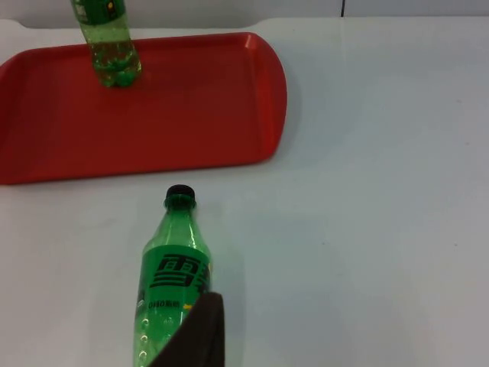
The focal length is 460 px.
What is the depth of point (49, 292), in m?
0.438
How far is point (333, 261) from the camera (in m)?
0.444
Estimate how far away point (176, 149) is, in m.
0.546
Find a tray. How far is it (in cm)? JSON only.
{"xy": [206, 105], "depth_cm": 59.6}
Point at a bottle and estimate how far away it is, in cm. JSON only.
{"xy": [176, 267], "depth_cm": 37.8}
